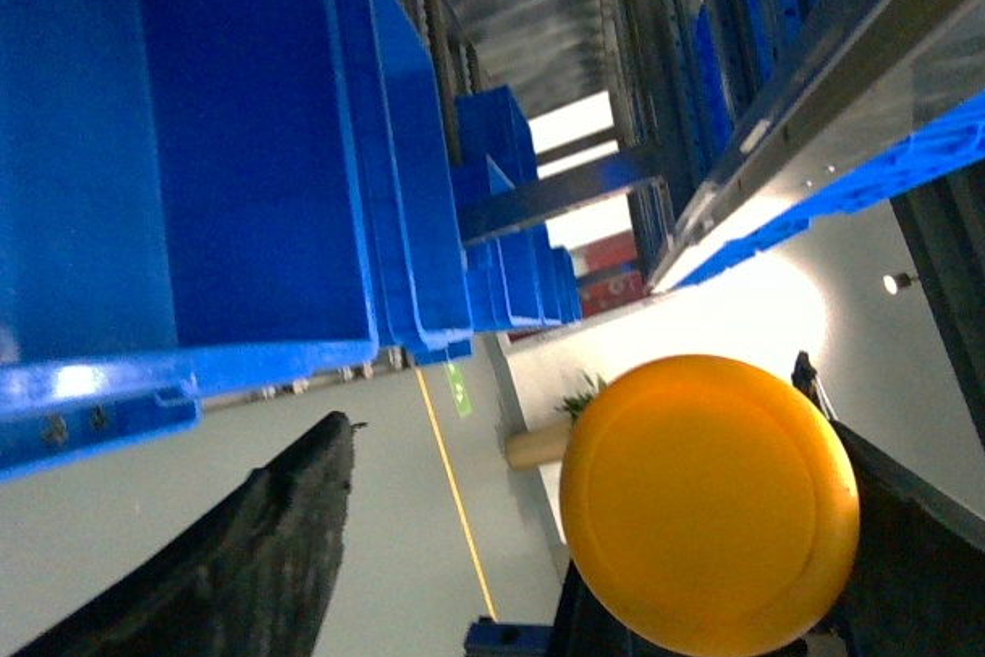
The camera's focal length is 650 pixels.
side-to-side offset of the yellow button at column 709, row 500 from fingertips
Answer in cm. right: 1.7 cm
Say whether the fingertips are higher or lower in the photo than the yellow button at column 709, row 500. higher
